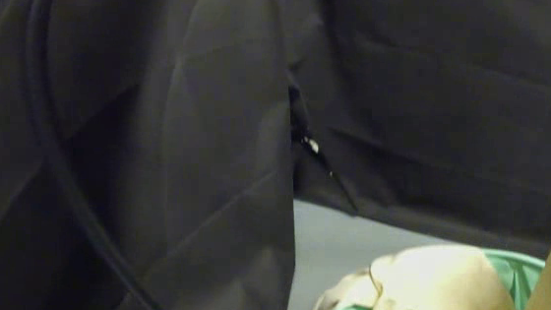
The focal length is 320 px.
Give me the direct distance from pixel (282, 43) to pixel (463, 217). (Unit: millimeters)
861 mm
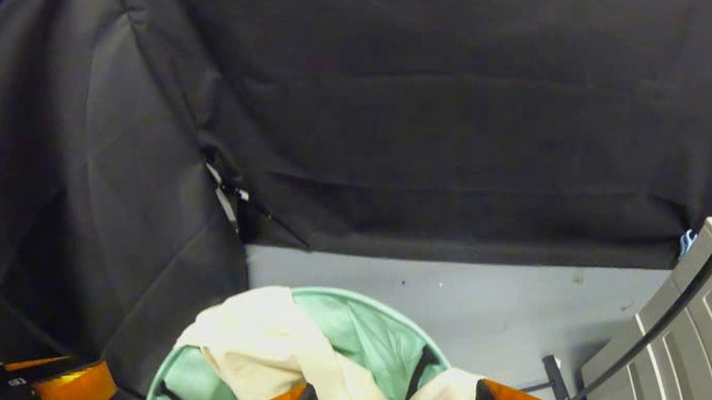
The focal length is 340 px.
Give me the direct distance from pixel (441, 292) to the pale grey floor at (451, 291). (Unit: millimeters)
33 mm
